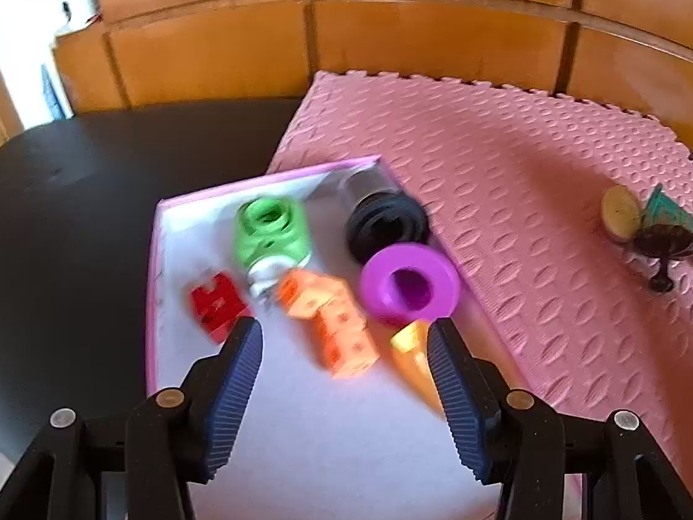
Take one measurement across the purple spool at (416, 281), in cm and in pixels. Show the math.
Physical span ≈ 6.0 cm
Edge pixels: (359, 293), (457, 273)
Apparent span = sqrt((457 - 359)^2 + (293 - 273)^2) = 100 px
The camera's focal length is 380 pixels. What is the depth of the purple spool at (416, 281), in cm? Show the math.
Depth = focal length * physical span / apparent span = 380 * 6.0 / 100 = 22.8 cm
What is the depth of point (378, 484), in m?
0.162
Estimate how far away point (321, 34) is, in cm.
50.6
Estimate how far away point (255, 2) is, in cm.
48.3
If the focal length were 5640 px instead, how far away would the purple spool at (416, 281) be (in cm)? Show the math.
Depth = focal length * physical span / apparent span = 5640 * 6.0 / 100 = 338.4 cm
